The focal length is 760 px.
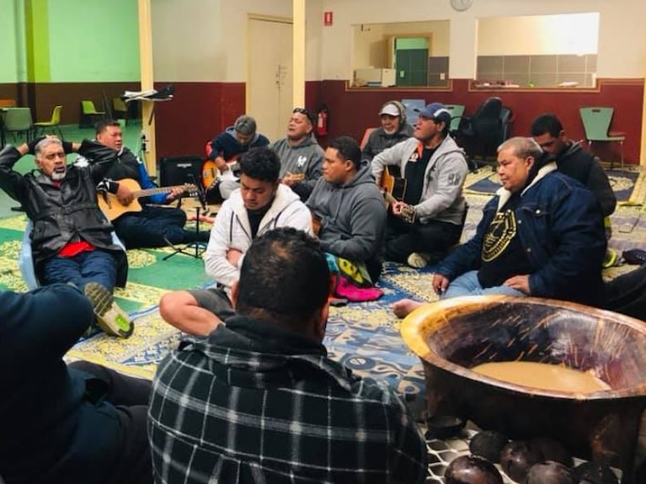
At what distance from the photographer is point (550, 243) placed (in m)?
3.39

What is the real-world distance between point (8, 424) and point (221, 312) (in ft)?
5.67

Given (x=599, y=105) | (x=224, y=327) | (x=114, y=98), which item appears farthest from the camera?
(x=114, y=98)

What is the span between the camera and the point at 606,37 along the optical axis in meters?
10.3

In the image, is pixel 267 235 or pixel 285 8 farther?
pixel 285 8

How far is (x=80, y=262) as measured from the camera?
446cm

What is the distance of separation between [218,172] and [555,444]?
17.1 feet

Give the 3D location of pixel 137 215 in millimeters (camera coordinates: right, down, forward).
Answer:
(-1398, -197, 5756)

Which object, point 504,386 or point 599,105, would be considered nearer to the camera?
point 504,386

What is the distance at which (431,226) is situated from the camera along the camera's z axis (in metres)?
5.32

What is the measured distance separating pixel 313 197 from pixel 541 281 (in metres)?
1.93

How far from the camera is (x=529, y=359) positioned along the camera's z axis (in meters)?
2.93

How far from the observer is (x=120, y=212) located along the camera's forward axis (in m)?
5.64

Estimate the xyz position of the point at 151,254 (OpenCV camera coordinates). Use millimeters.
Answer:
(-1253, 92, 5563)

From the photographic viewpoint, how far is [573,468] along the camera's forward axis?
2.27 metres

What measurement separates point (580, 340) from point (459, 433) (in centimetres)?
58

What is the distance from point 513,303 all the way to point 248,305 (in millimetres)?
1636

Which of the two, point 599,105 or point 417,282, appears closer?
point 417,282

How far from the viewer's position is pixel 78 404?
1994mm

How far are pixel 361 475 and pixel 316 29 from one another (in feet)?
36.4

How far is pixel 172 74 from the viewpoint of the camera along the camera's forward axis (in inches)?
413

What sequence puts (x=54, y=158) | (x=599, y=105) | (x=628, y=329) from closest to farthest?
(x=628, y=329) → (x=54, y=158) → (x=599, y=105)

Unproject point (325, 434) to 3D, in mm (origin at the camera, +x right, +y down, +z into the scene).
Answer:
(5, 364, 1435)
